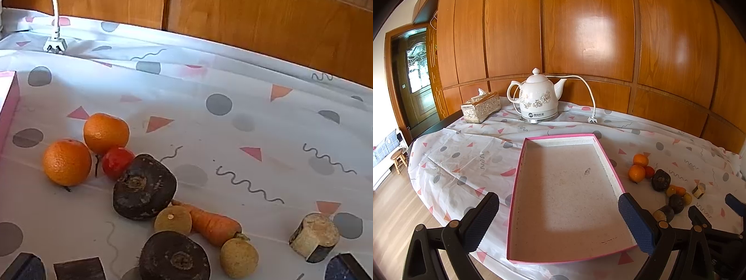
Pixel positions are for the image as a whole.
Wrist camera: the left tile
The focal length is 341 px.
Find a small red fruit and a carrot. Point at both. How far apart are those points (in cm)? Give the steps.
Small red fruit: pixel (117, 162), depth ≈ 27.0 cm
Carrot: pixel (216, 225), depth ≈ 23.8 cm
Gap in the image plane ≈ 8.7 cm
Depth gap = 27.0 − 23.8 = 3.2 cm
Distance = √(gap in the image plane² + depth gap²) = √(8.7² + 3.2²) = 9.3 cm
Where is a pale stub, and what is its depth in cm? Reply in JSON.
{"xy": [314, 237], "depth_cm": 23.2}
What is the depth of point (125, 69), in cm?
40.0
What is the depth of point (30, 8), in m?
0.544
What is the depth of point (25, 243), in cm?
21.1
